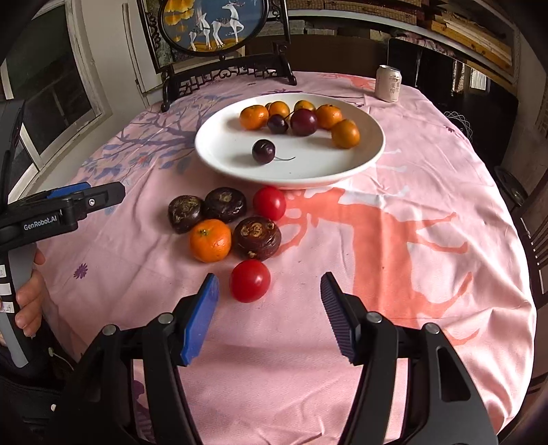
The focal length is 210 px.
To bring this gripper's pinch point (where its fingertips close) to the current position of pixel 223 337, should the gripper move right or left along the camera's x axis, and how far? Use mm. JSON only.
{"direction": "left", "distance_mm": 36}

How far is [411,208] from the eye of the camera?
0.191 m

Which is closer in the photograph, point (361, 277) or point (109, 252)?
point (361, 277)

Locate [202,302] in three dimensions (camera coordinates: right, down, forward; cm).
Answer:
(-3.2, 3.7, 9.1)

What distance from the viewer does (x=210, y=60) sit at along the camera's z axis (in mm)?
1061

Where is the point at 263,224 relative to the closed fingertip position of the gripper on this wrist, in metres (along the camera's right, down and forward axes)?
(-0.007, -0.036, 0.048)

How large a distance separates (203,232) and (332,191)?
0.452ft

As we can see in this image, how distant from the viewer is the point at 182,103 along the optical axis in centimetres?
49.3

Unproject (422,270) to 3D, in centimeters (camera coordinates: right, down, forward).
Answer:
(13.4, 4.1, 14.8)

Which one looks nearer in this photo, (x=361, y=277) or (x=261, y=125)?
(x=361, y=277)

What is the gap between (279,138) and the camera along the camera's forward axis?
28.5 centimetres

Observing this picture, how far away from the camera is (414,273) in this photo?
148mm

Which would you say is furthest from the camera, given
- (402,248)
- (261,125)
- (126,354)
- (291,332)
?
(261,125)

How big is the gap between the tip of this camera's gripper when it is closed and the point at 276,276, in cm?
3.8

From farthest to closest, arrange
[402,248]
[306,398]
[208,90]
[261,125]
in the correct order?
1. [208,90]
2. [261,125]
3. [402,248]
4. [306,398]

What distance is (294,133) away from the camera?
0.951 feet

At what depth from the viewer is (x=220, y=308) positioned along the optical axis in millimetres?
152

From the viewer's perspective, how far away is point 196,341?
75mm

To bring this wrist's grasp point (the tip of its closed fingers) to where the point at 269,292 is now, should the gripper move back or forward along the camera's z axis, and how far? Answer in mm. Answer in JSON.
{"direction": "forward", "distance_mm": 30}

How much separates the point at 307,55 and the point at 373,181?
114.6 cm

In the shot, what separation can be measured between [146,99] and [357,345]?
1739mm

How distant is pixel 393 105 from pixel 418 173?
0.237 meters

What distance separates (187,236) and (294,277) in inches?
4.38

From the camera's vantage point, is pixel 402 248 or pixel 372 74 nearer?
pixel 402 248

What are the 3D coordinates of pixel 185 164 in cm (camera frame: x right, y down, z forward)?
(-12.3, -8.5, 27.8)

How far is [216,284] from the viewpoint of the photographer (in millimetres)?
115

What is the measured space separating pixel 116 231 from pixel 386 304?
11.78 inches
